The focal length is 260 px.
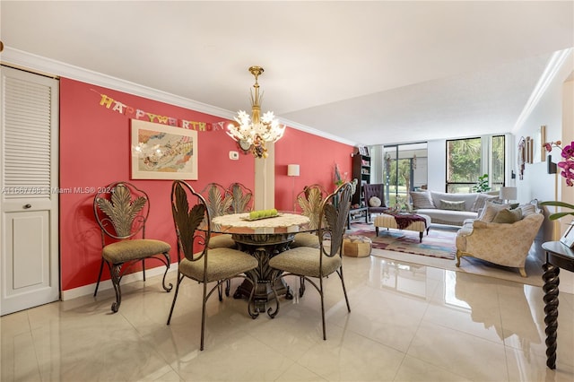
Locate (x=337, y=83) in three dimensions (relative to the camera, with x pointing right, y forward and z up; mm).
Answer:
(553, 2805, 1169)

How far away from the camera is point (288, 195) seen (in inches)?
203

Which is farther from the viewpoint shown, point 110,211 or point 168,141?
point 168,141

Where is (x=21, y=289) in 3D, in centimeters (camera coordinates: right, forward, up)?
(-232, 224, -86)

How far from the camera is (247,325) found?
6.49 ft

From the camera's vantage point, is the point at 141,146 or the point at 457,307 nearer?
the point at 457,307

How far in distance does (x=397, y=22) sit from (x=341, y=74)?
2.81 feet

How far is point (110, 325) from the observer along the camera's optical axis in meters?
2.00

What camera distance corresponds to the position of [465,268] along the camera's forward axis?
323 centimetres

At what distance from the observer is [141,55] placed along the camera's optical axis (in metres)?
2.19

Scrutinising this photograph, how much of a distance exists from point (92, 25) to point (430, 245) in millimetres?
5076

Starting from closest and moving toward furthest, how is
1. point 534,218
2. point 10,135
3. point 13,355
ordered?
point 13,355, point 10,135, point 534,218

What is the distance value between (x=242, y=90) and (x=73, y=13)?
1.60 metres

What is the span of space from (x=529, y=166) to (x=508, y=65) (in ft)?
8.26

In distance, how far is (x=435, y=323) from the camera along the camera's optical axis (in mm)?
1988

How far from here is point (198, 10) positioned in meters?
1.63

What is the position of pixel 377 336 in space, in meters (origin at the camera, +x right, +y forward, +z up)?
(0.64, 1.81, -1.03)

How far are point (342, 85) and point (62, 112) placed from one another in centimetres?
279

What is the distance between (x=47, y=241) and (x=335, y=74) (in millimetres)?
3148

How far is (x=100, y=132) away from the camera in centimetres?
263

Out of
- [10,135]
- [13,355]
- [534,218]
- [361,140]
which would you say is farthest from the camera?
[361,140]

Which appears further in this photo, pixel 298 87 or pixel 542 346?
pixel 298 87

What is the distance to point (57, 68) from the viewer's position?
7.67ft
